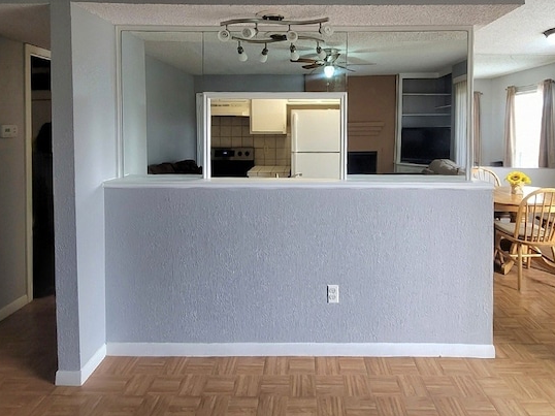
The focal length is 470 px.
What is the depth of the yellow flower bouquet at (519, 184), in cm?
470.7
